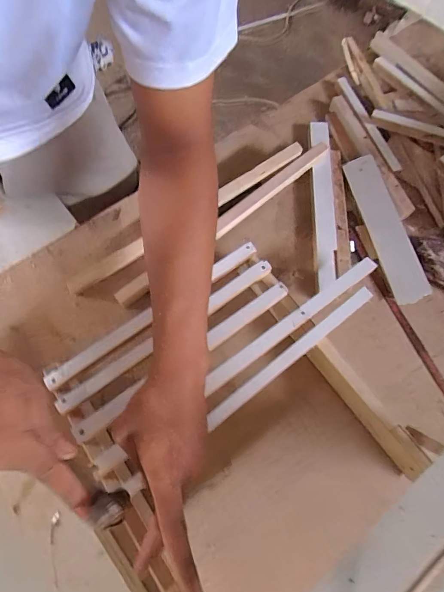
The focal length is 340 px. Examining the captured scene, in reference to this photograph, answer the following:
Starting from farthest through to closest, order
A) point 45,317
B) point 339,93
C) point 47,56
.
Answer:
1. point 339,93
2. point 45,317
3. point 47,56

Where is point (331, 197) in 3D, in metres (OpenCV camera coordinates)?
(0.172, -0.155, 0.539)

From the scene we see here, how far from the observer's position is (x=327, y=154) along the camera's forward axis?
22.44 inches

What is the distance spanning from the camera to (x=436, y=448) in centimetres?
36.2

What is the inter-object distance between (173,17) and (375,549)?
46.5cm

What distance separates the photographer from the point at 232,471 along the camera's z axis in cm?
40.6

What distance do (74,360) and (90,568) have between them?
20.4 cm

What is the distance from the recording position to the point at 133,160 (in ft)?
2.018

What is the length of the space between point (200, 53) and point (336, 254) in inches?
12.75

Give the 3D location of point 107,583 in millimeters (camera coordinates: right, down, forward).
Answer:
(-112, 280, 334)

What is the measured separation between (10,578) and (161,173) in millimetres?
425

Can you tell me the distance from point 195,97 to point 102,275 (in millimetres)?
277

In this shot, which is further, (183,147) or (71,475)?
(183,147)

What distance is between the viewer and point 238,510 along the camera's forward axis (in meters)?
0.386

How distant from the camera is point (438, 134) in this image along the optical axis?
1.889 ft

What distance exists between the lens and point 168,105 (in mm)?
315

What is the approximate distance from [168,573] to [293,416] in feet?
0.686

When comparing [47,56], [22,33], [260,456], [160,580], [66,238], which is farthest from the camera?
[66,238]

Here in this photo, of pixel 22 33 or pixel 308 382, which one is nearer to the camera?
pixel 22 33

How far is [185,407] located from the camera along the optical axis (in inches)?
12.45

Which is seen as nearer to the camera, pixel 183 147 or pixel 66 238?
pixel 183 147

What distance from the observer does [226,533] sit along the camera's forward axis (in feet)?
1.224

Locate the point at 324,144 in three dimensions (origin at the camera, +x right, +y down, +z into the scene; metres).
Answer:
(0.172, -0.253, 0.572)
